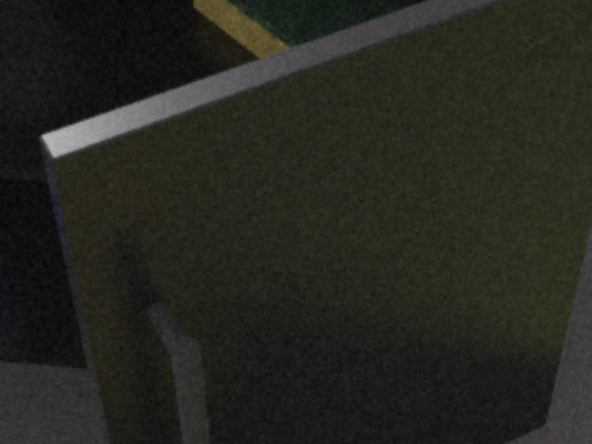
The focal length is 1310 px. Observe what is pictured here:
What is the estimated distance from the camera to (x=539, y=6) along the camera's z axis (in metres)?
0.502

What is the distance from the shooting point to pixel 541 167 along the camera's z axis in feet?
1.896

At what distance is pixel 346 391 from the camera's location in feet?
2.066

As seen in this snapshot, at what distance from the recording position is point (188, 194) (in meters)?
0.480

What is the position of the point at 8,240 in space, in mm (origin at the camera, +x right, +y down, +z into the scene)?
(-188, 12, 850)

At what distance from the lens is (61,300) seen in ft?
2.676

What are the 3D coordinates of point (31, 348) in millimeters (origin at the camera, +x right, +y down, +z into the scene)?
(-161, 77, 791)

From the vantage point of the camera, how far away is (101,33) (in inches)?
28.90

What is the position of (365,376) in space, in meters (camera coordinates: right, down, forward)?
(0.033, 0.073, 0.628)

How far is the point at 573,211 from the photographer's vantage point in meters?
0.615

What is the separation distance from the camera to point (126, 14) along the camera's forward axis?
2.444 feet

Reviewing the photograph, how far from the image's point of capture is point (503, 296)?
63.8cm
